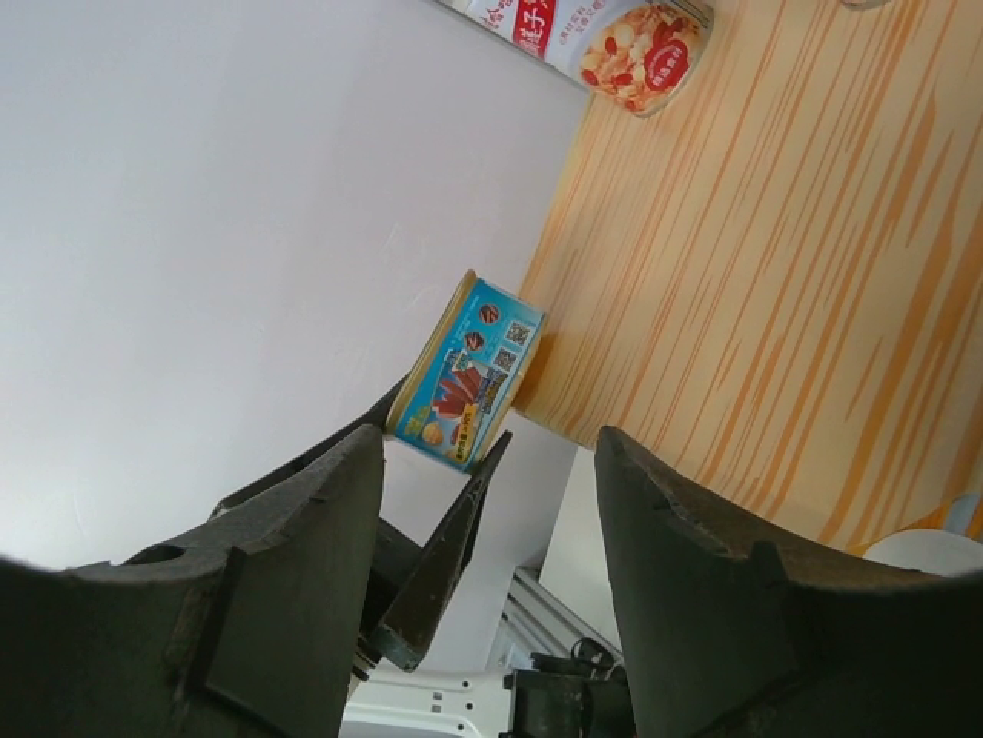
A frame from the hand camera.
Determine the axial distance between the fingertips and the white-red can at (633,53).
About 22.9 cm.

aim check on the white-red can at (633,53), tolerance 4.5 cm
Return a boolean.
false

